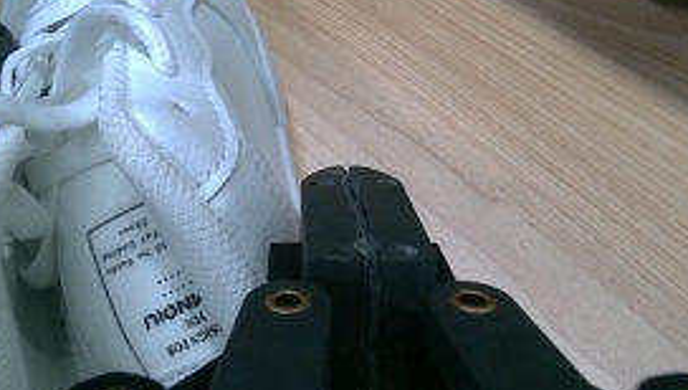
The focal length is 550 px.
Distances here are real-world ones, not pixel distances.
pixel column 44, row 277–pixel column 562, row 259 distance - 146mm
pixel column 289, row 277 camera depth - 89mm
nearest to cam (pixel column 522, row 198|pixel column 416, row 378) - pixel column 416, row 378
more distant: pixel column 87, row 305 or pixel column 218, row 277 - pixel column 87, row 305
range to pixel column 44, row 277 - 134mm
